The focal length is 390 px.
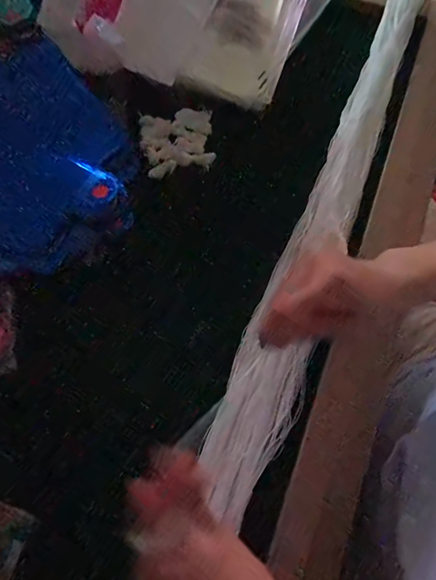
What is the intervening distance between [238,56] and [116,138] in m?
0.158

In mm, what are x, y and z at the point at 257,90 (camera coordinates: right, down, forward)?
(43, -210, 412)

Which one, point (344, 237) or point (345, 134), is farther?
point (345, 134)

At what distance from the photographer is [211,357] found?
0.429 meters

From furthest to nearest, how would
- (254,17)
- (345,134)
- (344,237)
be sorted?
(254,17), (345,134), (344,237)

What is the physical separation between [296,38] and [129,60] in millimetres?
180

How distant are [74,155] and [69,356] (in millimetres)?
204

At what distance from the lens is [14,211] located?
392mm

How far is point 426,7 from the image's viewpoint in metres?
0.463

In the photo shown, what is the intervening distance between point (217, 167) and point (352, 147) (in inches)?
5.67

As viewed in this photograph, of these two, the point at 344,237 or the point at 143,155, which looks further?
the point at 143,155

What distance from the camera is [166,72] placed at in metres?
0.412

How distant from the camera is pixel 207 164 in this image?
1.394ft

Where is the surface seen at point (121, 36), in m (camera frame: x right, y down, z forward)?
(-0.094, -0.251, 0.397)

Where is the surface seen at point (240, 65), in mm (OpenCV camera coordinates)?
(25, -239, 417)

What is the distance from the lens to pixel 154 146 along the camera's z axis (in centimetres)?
43.2

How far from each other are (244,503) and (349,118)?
1.250 ft

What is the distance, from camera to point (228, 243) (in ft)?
1.466

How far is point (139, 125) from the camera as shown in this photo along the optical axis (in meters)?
0.437

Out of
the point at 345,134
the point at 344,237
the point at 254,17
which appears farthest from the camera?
the point at 254,17

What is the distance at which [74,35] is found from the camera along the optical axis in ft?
1.408

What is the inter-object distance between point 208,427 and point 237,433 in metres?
0.026

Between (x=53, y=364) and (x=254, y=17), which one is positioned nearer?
(x=53, y=364)
